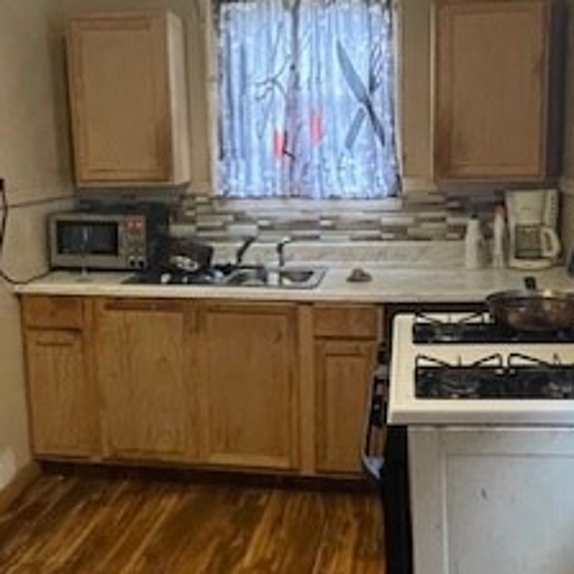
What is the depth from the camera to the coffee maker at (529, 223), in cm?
296.8
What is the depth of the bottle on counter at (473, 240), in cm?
302.5
